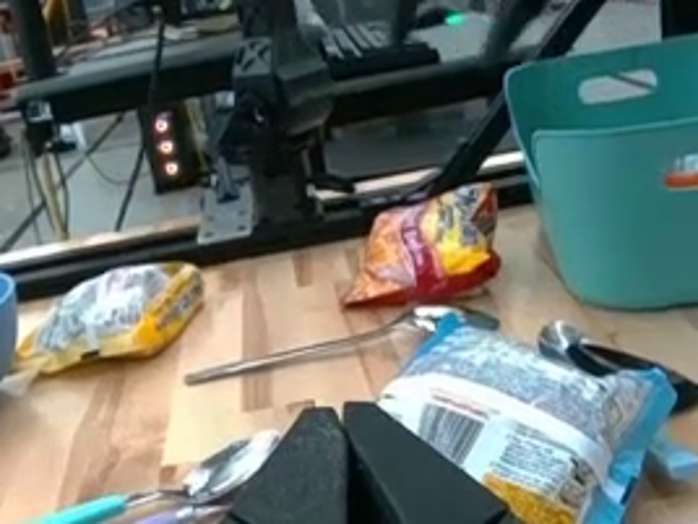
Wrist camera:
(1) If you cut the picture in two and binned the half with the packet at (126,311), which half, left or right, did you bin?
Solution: Left.
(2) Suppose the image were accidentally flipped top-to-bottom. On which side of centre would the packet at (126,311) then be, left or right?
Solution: Left.
